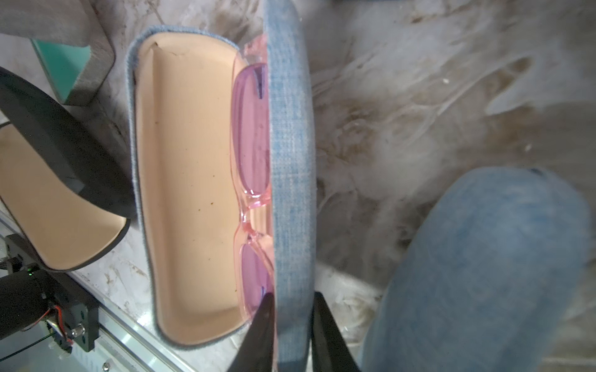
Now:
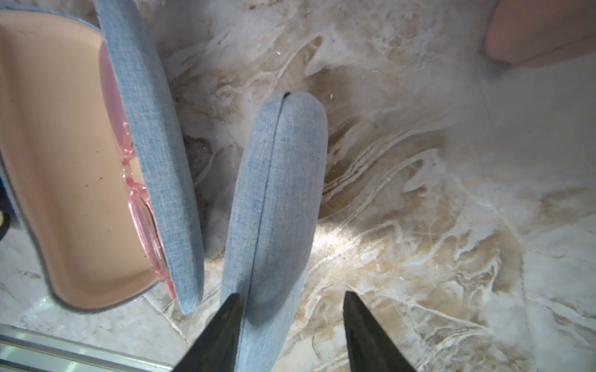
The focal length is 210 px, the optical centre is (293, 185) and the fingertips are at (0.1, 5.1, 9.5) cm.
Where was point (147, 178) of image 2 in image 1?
[278, 254]
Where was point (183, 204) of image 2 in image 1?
[309, 289]
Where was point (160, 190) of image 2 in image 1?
[289, 271]
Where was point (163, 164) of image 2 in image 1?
[299, 239]
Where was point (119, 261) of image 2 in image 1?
[213, 293]
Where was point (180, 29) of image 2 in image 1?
[313, 50]
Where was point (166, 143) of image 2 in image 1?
[308, 213]
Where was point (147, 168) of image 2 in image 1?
[281, 242]
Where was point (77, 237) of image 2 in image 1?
[183, 263]
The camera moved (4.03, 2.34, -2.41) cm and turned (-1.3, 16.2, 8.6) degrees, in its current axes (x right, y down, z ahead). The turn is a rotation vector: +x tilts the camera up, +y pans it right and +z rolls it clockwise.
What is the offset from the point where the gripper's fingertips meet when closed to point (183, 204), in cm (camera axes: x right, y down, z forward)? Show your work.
Match in image 1: (309, 289)
Lens distortion: small
With the camera's turn undone = (309, 289) rotated by (1.3, -16.2, -8.6) degrees = (265, 285)
Shift in x = 265 − 183 = 82 px
Pixels from centre = 265 − 293 = -28 px
Depth = (focal length × move right − pixels from centre × move ahead) / shift = (210 × 4.03 − (-28) × (-2.41)) / 82 = (846.3 − 67.48) / 82 = 778.82 / 82 = 9.5 cm
Right of the camera = (x − centre x) × depth / focal length = (183 − 293) × 9.5 / 210 = -5.0 cm
Down from the camera = (y − centre y) × depth / focal length = (204 − 185) × 9.5 / 210 = 0.9 cm
Offset = (right, down, depth) − fingertips = (-5.0, 0.9, 9.5) − (0.1, 5.1, 9.5) = (-5.1, -4.2, 0.0) cm
Would closing now pinch that exact spot? no
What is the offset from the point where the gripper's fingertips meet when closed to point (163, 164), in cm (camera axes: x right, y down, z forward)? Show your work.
Match in image 1: (299, 239)
Lens distortion: small
With the camera's turn undone = (299, 239) rotated by (1.3, -16.2, -8.6) degrees = (247, 238)
Shift in x = 247 − 163 = 84 px
Pixels from centre = 247 − 293 = -46 px
Depth = (focal length × move right − pixels from centre × move ahead) / shift = (210 × 4.03 − (-46) × (-2.41)) / 84 = (846.3 − 110.86) / 84 = 735.44 / 84 = 8.8 cm
Right of the camera = (x − centre x) × depth / focal length = (163 − 293) × 8.8 / 210 = -5.4 cm
Down from the camera = (y − centre y) × depth / focal length = (164 − 185) × 8.8 / 210 = -0.9 cm
Offset = (right, down, depth) − fingertips = (-5.4, -0.9, 8.8) − (0.1, 5.1, 9.5) = (-5.5, -6.0, -0.7) cm
Would closing now pinch that exact spot? no
